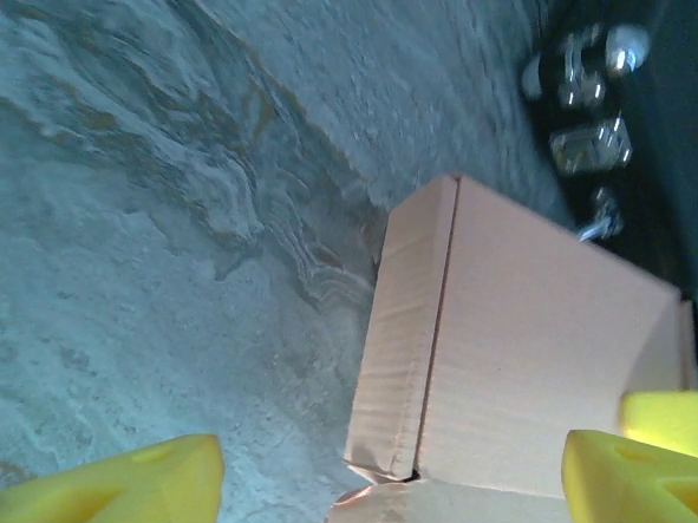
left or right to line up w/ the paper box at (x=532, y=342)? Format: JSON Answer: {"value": "right"}
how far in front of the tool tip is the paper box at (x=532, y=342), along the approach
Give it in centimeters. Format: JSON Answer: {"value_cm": 7.1}
